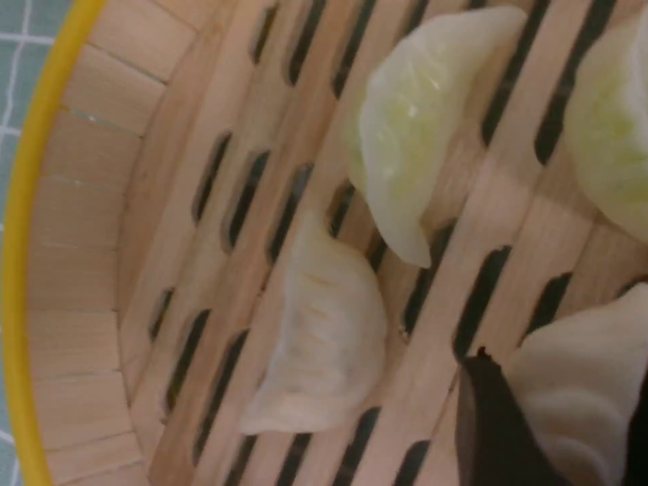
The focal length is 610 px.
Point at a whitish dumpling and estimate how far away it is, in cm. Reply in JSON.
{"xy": [324, 372], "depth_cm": 15.6}
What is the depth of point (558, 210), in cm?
13.9
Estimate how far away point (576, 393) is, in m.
0.104
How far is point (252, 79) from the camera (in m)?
0.176
